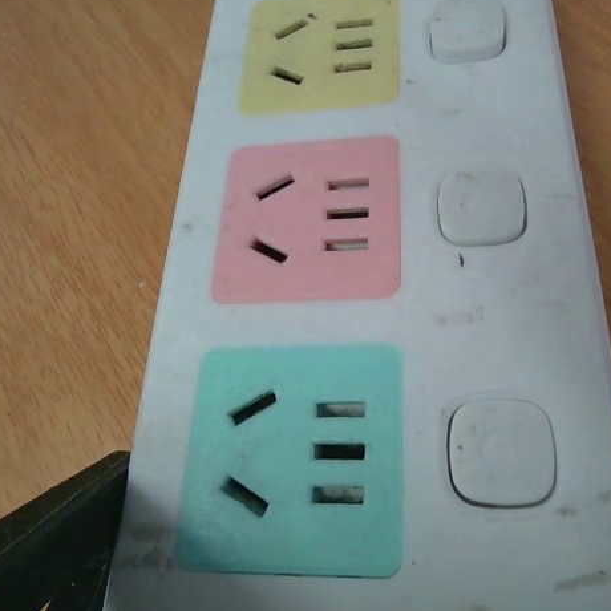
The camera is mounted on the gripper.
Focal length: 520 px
Question: In pixel coordinates where y counts downward from the top row, which of the long white power strip at <379, 431> or the white square button at <480, 202> has the smaller y value?
a: the long white power strip
b: the white square button
Answer: b

Question: Loading items starting from the right side of the image, is the white square button at <480, 202> loaded before or after the long white power strip at <379, 431>?
a: before
b: after
Answer: a

Question: With zero at the image's left edge, would a horizontal ruler reading at the long white power strip at <379, 431> exceed one at the white square button at <480, 202>?
a: no
b: yes
Answer: a

